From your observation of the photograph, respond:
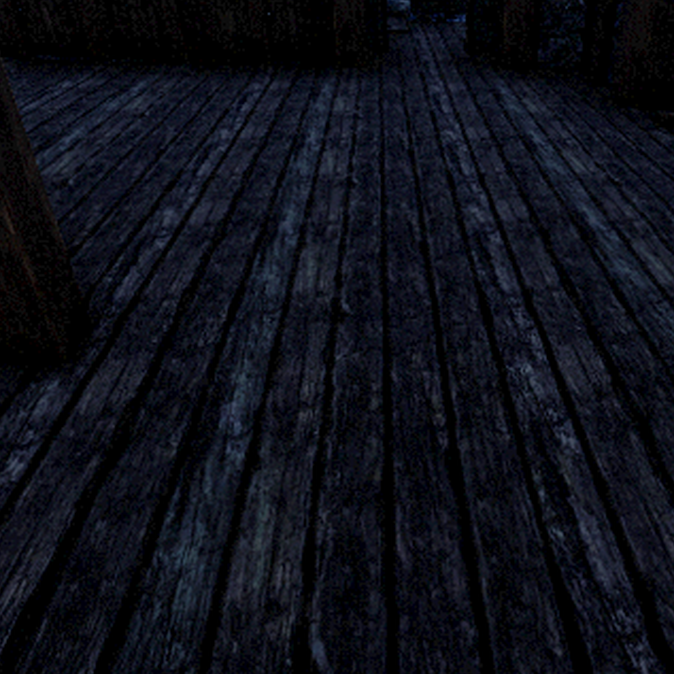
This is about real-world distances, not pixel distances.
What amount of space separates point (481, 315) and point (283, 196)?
2138 mm

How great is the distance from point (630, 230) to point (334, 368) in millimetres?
2384

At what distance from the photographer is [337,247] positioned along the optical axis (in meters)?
4.22

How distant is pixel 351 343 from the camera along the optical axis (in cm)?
323

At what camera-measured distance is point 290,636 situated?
1.87m

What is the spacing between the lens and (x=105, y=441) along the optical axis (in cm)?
274

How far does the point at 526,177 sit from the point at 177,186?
2557 millimetres

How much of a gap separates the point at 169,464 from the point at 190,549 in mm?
450

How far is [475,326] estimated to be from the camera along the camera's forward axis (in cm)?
329

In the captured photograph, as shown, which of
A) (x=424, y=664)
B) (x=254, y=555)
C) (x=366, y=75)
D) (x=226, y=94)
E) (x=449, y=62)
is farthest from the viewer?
(x=449, y=62)

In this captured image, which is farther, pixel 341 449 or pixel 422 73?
pixel 422 73

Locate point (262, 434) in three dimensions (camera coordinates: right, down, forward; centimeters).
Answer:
(-27, 38, 269)

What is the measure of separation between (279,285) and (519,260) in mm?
1374

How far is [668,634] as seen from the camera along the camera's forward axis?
1.70 meters

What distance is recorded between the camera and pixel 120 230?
460 cm

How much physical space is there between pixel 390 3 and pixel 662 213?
9.76 meters

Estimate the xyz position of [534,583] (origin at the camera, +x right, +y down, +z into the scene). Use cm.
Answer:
(59, 75, 192)

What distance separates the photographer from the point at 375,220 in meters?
4.58

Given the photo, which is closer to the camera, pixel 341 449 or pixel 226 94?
pixel 341 449

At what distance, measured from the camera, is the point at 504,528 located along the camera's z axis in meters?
2.12

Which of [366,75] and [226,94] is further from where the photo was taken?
[366,75]

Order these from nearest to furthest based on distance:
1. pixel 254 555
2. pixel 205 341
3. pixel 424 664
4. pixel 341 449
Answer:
pixel 424 664, pixel 254 555, pixel 341 449, pixel 205 341

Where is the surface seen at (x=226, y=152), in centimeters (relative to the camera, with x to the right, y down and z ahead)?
(-84, -148, 608)
